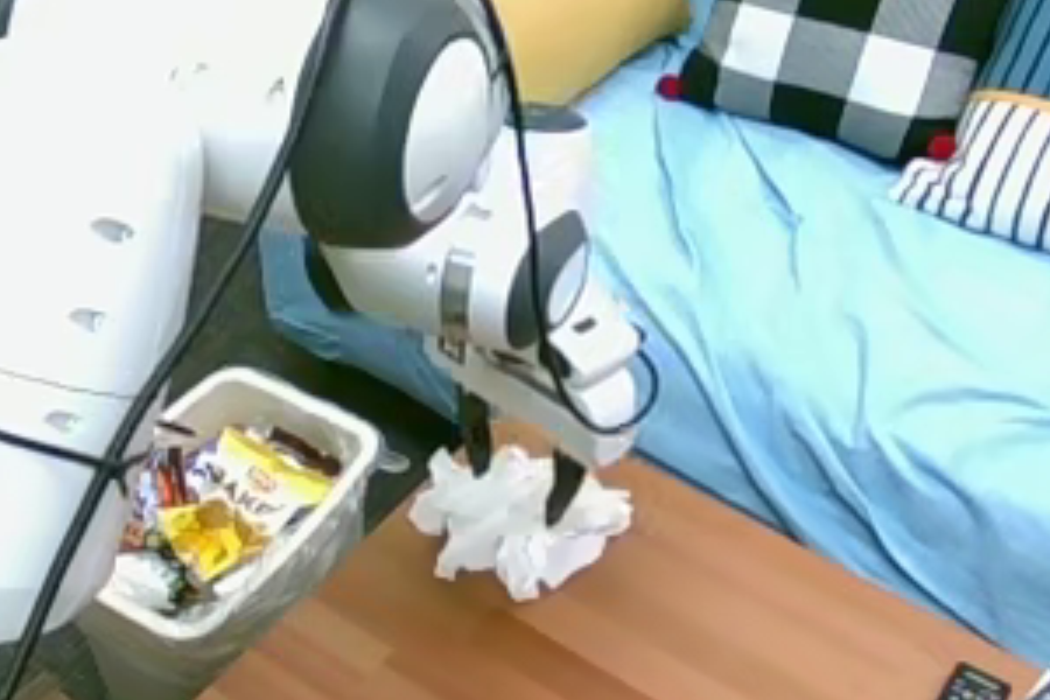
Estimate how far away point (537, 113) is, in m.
0.923
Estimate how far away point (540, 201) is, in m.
0.892
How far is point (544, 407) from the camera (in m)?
1.045
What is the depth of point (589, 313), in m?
1.001
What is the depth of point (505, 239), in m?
0.873
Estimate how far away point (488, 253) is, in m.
0.873
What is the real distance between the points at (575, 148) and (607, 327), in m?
0.141
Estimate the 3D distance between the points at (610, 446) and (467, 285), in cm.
20.5
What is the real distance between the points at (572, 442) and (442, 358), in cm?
14.9
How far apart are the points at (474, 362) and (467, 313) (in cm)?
20.4
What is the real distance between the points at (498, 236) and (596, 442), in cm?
20.3
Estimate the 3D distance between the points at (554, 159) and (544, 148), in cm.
1.0
